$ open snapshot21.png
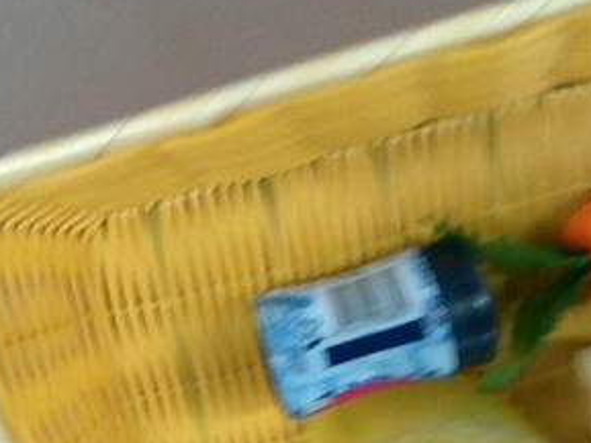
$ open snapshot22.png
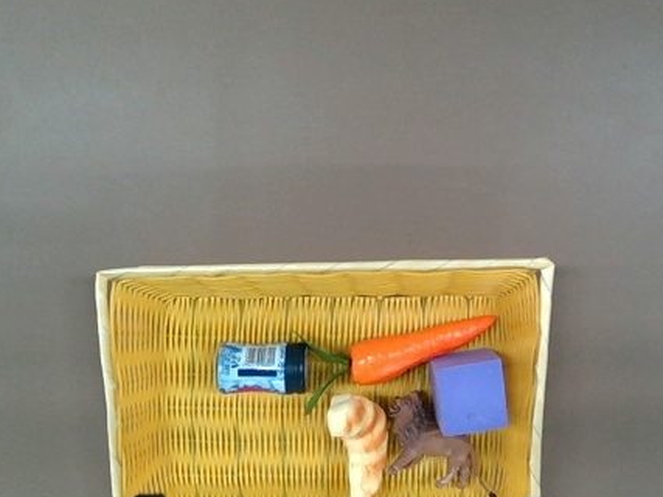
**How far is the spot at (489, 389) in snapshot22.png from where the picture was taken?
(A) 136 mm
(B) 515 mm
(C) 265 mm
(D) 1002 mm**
B

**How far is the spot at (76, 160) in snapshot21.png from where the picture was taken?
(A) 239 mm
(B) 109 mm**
A

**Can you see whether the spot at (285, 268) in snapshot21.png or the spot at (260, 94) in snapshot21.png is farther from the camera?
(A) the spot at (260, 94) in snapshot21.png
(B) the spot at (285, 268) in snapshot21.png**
B

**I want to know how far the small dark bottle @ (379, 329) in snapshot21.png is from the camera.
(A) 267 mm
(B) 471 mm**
A

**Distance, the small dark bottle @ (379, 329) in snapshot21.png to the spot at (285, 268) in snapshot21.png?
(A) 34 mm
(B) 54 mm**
B

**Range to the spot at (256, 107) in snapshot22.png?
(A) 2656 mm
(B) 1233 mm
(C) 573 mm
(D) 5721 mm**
C

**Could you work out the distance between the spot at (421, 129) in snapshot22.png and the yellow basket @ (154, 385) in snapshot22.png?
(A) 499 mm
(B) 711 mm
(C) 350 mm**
C

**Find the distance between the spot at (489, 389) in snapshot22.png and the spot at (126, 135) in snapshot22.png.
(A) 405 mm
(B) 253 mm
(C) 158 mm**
A

